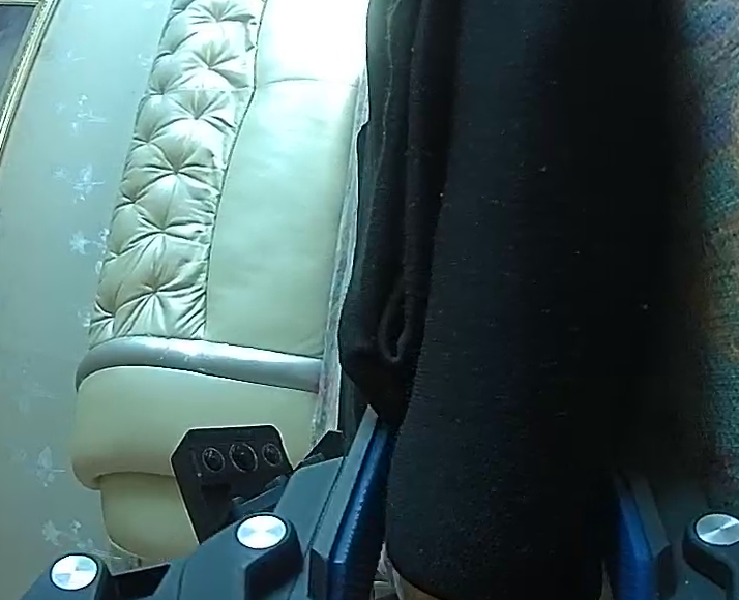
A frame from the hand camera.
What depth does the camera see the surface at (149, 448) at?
122.8cm, roughly.
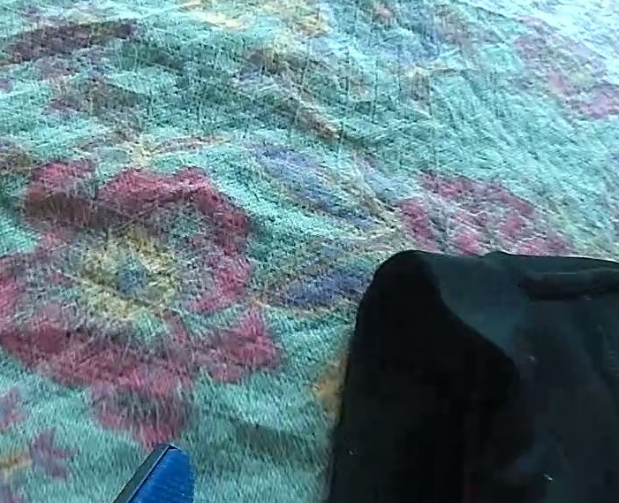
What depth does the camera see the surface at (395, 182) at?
15.9cm, roughly.
